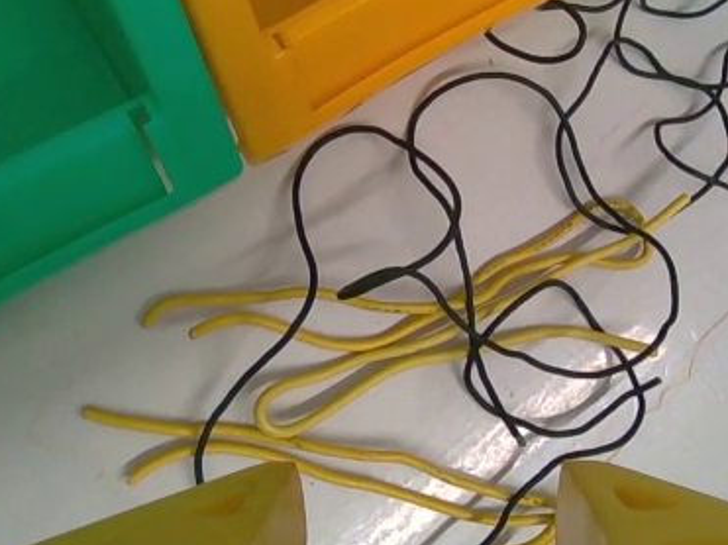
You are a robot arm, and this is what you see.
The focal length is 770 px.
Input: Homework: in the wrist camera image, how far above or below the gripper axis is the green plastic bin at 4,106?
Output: Up 2 cm.
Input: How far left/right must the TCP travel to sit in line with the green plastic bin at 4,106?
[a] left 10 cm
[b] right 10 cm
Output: a
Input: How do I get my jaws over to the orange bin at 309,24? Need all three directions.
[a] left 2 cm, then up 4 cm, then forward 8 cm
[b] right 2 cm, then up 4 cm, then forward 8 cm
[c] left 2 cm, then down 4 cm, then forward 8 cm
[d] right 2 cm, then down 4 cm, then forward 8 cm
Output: a
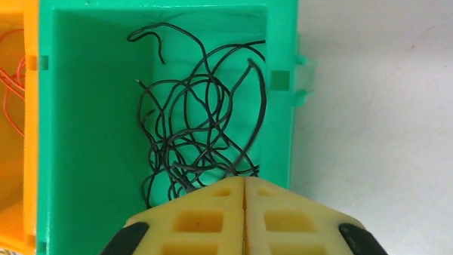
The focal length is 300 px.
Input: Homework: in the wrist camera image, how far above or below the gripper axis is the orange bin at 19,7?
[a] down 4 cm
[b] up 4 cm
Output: b
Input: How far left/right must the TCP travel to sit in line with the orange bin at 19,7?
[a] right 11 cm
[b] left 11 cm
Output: b
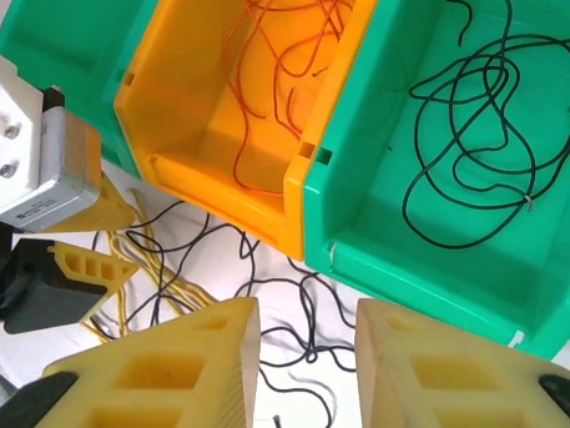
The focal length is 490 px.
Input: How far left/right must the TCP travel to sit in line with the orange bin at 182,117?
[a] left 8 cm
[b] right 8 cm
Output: a
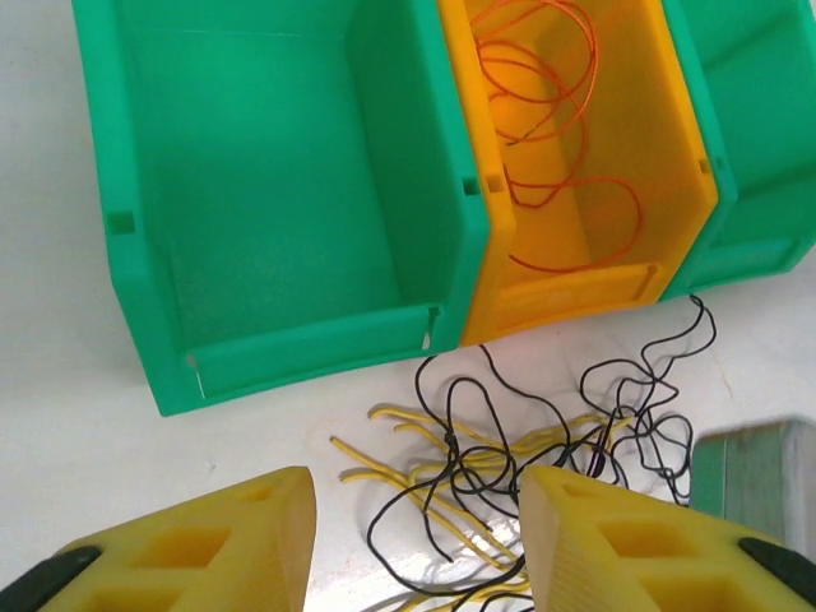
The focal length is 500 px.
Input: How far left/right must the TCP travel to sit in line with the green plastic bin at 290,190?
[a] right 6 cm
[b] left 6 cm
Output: b
